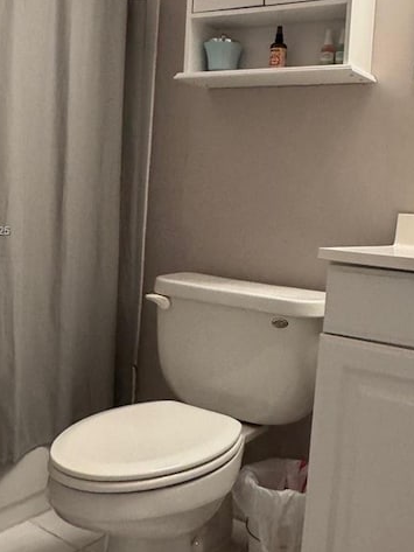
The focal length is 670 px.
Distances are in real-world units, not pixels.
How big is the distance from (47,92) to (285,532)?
128cm

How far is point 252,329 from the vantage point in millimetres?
1683

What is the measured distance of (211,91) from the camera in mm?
2004

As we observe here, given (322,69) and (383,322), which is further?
(322,69)

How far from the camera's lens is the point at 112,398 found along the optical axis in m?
2.17

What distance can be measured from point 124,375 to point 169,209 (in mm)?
558

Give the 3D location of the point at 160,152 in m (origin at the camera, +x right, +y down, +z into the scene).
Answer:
(-0.15, -0.40, 2.14)

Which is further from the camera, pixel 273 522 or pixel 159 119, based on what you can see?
pixel 159 119

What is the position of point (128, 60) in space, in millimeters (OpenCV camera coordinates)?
(-248, -687, 2086)

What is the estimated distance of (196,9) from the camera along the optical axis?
181cm

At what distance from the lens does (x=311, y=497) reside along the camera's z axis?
4.50ft

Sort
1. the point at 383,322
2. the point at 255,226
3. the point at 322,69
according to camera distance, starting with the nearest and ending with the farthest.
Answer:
the point at 383,322 → the point at 322,69 → the point at 255,226

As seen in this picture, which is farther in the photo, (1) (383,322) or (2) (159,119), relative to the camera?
(2) (159,119)

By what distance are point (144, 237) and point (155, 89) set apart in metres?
0.48

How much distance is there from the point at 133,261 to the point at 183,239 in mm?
191

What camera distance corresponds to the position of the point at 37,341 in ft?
6.19

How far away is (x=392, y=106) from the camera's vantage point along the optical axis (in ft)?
5.54

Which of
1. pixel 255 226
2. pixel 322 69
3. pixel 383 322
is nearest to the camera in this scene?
pixel 383 322

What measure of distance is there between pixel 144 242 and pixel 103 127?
0.40 meters

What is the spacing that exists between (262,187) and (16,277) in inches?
28.7

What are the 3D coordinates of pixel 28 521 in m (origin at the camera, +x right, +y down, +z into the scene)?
(-0.50, 0.69, 1.95)

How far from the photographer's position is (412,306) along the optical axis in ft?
4.06

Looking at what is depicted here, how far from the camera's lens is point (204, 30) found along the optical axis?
1876mm
